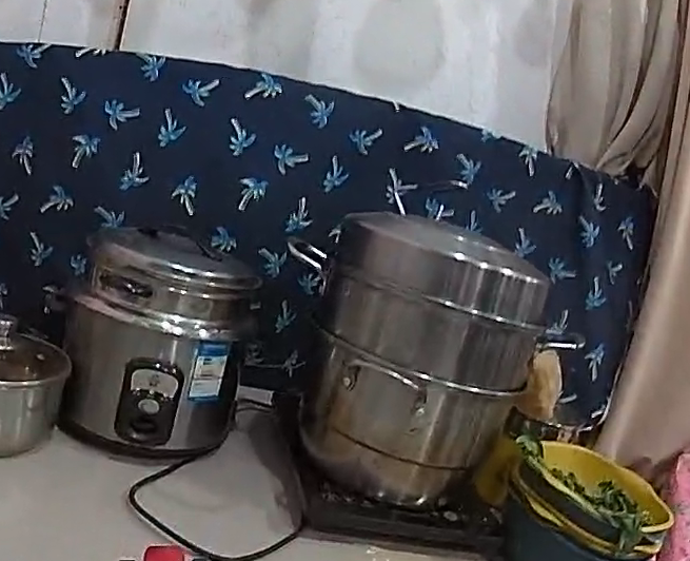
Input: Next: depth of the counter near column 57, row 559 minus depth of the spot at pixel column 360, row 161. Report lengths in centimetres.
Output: -50.4
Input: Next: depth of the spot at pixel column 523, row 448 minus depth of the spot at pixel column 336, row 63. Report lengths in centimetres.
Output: -30.6
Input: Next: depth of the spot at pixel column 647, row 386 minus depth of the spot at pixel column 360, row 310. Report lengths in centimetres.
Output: 33.2
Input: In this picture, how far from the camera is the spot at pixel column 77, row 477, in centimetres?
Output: 68.1
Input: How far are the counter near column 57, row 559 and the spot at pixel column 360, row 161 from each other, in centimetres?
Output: 73.7
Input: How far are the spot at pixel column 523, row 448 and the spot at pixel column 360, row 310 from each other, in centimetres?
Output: 28.5
